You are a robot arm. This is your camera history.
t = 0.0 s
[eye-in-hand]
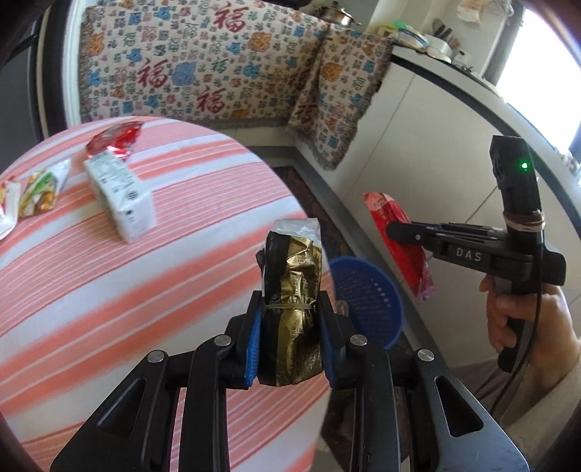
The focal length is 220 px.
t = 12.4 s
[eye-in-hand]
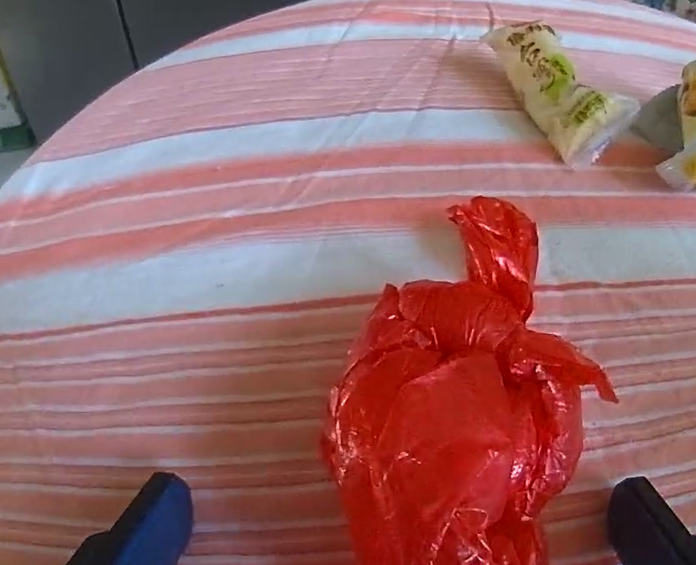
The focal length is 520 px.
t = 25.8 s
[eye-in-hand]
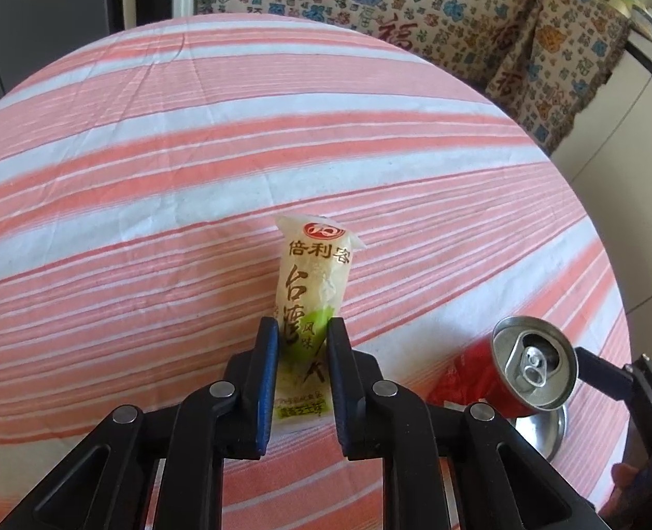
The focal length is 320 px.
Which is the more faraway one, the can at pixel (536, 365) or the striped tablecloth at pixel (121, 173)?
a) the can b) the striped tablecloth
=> b
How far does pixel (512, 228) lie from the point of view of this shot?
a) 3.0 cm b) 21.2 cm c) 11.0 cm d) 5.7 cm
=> b
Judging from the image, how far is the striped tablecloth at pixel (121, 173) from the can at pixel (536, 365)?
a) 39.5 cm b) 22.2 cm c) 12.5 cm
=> b
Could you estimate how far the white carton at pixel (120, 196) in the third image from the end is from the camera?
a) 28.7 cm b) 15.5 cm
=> b
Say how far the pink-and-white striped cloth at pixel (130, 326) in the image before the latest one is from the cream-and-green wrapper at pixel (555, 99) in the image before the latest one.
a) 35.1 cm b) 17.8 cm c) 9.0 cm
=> b
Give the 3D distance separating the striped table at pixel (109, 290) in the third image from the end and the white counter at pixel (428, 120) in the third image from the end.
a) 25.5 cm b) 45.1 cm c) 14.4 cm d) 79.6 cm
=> d
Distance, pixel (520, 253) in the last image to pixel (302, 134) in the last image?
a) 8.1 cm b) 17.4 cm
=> b
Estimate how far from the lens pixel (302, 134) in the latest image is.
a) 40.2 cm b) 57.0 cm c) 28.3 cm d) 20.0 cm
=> d
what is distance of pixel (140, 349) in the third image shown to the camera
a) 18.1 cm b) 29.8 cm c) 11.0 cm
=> c
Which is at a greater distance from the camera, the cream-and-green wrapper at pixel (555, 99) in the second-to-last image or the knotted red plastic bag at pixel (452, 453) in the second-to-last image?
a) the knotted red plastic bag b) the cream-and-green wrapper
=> b
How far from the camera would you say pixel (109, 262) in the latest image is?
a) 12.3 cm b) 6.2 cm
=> a
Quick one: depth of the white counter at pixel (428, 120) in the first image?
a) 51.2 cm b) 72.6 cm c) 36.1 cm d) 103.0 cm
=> a
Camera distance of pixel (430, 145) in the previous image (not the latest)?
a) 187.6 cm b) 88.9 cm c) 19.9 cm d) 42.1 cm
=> c
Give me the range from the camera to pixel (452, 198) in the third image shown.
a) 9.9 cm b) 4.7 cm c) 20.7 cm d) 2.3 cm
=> c
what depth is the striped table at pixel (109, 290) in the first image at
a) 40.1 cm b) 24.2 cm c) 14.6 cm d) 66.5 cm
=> c
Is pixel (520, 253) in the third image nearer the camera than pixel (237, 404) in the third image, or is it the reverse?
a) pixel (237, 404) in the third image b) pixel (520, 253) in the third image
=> a
